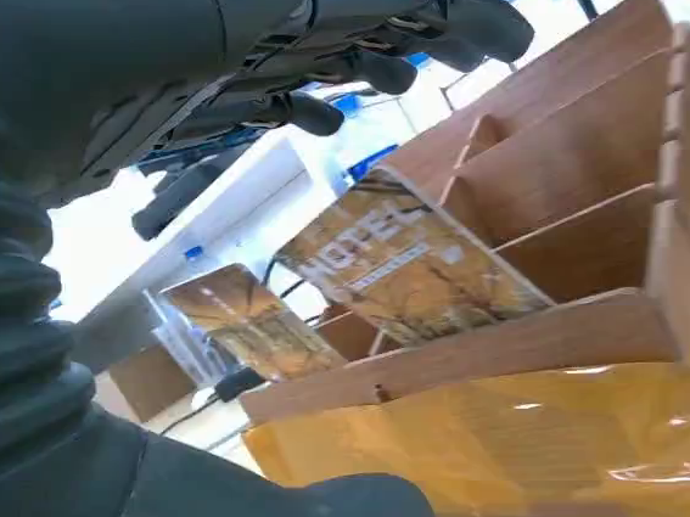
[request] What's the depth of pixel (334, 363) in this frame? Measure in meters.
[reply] 0.185
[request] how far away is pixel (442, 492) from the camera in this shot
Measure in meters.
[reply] 0.168
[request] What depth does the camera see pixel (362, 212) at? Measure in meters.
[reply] 0.122
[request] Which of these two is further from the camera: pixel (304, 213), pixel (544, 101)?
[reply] pixel (304, 213)
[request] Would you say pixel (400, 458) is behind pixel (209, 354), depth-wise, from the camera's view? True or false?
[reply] false
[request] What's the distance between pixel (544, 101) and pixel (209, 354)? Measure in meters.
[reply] 0.724
